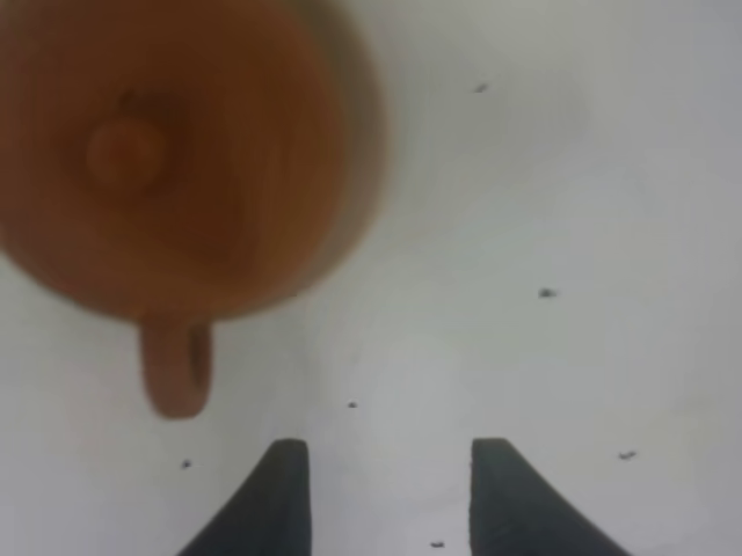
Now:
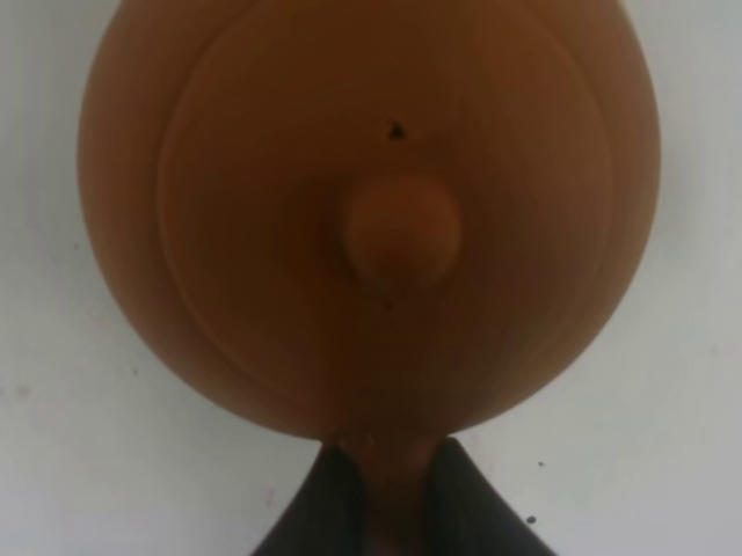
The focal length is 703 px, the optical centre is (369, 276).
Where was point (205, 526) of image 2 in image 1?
[114, 411]
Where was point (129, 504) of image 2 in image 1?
[54, 394]
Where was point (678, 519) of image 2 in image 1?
[476, 398]
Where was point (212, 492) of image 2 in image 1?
[119, 383]
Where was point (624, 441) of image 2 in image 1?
[429, 335]
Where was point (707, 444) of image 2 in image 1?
[490, 336]
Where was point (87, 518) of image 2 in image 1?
[22, 406]
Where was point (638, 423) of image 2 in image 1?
[437, 320]
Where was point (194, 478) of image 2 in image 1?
[104, 372]
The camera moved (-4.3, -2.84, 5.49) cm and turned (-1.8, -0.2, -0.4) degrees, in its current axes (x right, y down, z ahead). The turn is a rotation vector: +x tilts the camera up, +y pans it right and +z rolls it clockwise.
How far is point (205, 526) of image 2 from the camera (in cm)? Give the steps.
Match in image 1: (114, 411)
Lens distortion: small
Corrected for the turn = (114, 411) rotated by (1.8, 0.2, 0.4) degrees = (117, 386)
Disparity in y = 386 - 526 = -140 px
Pixels from centre = 386 - 276 = 110 px
Depth = (focal length × move down - pixels from centre × move ahead) / disparity = (703 × (-2.84) - 110 × 5.49) / (-140) = (-1996.52 - 603.9) / (-140) = -2600.42 / (-140) = 18.6 cm
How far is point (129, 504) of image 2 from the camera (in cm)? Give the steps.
Match in image 1: (54, 394)
Lens distortion: small
Corrected for the turn = (54, 394) rotated by (1.8, 0.2, 0.4) degrees = (58, 369)
Disparity in y = 369 - 504 = -135 px
Pixels from centre = 369 - 276 = 93 px
Depth = (focal length × move down - pixels from centre × move ahead) / disparity = (703 × (-2.84) - 93 × 5.49) / (-135) = (-1996.52 - 510.57) / (-135) = -2507.09 / (-135) = 18.6 cm
